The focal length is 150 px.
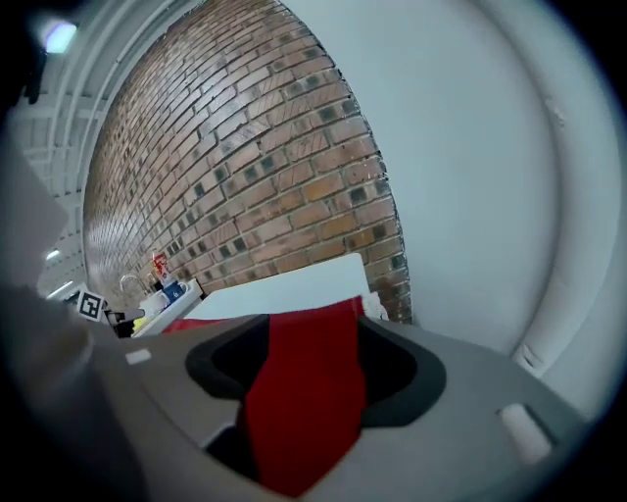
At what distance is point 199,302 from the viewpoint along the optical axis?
0.558 meters

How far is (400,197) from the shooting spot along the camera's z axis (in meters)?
0.350

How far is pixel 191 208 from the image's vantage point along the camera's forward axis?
456mm

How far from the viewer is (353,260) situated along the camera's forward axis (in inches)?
14.13

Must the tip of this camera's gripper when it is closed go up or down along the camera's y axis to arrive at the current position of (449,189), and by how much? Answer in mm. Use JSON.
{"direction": "up", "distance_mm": 149}

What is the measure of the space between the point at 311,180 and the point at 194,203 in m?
0.440

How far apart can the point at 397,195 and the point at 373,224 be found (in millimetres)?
104

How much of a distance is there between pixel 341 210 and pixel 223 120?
0.482 metres

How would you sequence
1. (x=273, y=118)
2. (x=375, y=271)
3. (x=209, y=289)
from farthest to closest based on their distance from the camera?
(x=209, y=289) > (x=375, y=271) > (x=273, y=118)

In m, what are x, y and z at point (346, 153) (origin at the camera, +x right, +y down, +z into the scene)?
(0.084, -0.253, 0.360)

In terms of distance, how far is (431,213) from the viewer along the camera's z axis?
260mm

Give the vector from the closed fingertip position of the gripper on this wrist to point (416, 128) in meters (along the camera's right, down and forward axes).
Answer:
(0.177, -0.250, 0.073)

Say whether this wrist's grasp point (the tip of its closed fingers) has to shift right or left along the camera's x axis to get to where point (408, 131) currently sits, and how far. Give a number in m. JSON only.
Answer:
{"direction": "right", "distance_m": 0.175}

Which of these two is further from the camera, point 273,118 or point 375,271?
point 375,271

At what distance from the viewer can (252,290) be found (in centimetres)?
43.9

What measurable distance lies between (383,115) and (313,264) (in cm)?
44.2

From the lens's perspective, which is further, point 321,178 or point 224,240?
point 224,240

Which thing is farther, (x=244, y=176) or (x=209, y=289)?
(x=209, y=289)

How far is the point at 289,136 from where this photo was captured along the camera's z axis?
14.03 inches

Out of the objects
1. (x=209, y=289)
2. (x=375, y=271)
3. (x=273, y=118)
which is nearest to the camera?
(x=273, y=118)

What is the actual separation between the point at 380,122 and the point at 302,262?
0.445 meters

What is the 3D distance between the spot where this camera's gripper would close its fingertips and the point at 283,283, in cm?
31.4

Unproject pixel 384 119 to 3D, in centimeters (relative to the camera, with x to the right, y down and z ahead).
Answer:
(14.7, -27.1, 24.0)

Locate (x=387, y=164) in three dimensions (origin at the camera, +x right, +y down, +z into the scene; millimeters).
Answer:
(189, -216, 338)

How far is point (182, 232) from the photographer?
1.628 ft

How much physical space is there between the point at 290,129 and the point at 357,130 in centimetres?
18.4

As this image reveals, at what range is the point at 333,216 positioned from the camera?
42.3 centimetres
